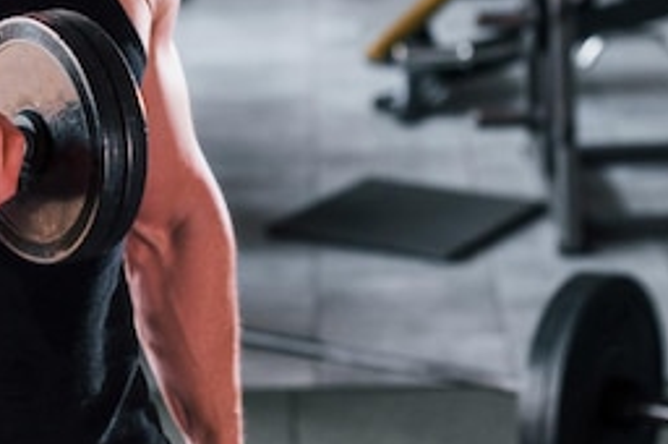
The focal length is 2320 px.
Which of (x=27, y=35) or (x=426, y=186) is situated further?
(x=426, y=186)

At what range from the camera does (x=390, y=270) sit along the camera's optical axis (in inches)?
188

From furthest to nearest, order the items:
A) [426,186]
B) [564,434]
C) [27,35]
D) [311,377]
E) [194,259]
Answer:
[426,186], [311,377], [564,434], [194,259], [27,35]

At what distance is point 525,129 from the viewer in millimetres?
5258

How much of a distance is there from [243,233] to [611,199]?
84cm

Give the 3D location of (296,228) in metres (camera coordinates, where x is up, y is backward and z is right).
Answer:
(-0.01, -4.98, -0.08)

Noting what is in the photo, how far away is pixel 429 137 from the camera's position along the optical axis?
5.69 m

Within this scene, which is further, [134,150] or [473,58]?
[473,58]

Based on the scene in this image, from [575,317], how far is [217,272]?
1.55 metres

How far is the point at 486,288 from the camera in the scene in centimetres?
464

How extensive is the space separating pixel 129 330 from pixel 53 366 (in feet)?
0.35

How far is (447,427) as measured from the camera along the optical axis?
3967 mm

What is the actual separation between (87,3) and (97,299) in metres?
0.23

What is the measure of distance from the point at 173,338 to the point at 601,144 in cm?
362

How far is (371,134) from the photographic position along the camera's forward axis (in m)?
5.71

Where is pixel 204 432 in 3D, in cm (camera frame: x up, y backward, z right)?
(-18, -197, -11)

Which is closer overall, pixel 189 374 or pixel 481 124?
pixel 189 374

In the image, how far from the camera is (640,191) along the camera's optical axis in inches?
207

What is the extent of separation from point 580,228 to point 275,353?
821mm

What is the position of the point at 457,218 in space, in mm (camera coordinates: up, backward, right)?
(9, -5028, 266)

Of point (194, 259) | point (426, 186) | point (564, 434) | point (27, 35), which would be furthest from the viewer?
point (426, 186)

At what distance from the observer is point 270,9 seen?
6.87 m

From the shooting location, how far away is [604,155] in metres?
5.37
